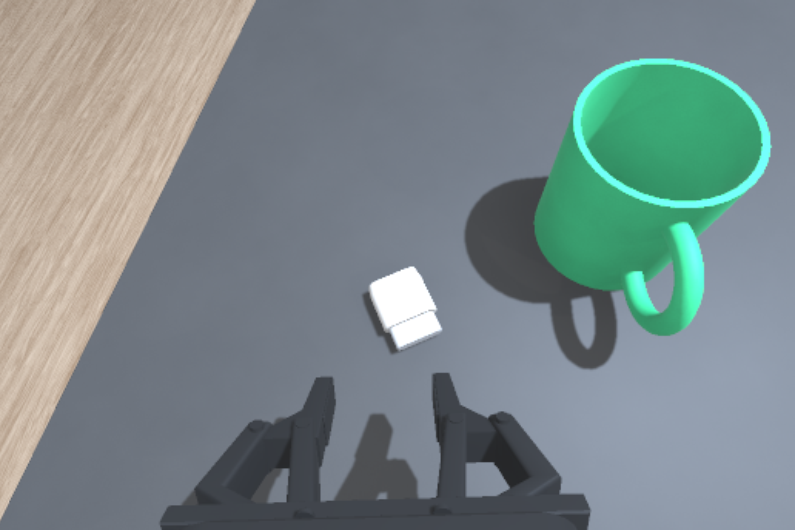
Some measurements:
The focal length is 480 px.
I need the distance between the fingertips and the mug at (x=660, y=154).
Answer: about 18.7 cm
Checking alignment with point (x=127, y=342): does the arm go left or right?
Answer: left
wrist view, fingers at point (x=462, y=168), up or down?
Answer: up
